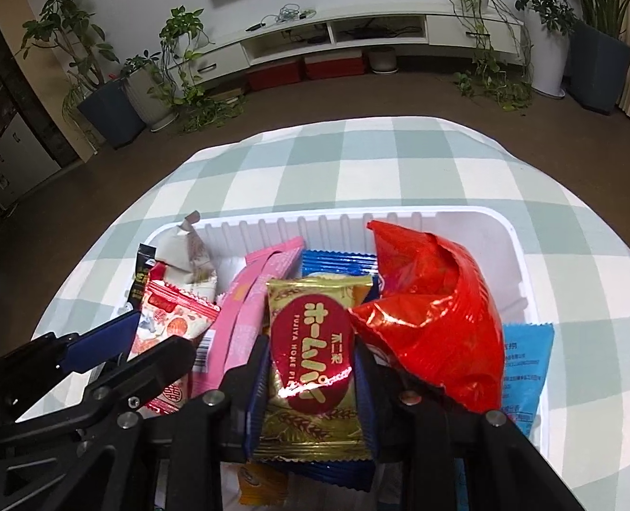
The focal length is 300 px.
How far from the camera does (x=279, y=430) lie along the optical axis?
0.086m

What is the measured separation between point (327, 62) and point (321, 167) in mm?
1574

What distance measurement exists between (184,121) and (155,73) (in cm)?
41.7

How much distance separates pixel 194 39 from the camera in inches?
51.73

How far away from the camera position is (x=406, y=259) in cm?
11.7

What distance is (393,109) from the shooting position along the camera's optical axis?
1168 mm

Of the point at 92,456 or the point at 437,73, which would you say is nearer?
the point at 92,456

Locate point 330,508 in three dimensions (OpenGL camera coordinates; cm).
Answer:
(0.8, -12.5, -10.5)

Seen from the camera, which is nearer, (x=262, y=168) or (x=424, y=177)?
(x=424, y=177)

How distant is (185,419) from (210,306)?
3.50 inches

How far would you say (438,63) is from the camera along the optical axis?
1.376m

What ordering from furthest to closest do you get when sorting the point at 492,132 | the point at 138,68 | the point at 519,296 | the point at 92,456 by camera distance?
1. the point at 138,68
2. the point at 492,132
3. the point at 519,296
4. the point at 92,456

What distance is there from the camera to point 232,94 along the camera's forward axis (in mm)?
1617

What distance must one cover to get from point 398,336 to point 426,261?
0.105 ft

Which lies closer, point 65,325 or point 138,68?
point 65,325

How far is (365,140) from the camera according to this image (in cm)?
27.3

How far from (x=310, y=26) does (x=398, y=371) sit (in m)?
1.878

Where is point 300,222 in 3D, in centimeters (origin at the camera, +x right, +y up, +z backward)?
(-1.0, 2.2, -19.5)

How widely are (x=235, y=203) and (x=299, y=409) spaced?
206mm

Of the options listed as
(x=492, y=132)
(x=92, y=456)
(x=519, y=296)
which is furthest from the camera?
(x=492, y=132)

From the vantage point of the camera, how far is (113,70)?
142.9 centimetres

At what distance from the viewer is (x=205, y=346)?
0.430 feet

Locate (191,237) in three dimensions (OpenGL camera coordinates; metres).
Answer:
(-0.077, 0.012, -0.172)
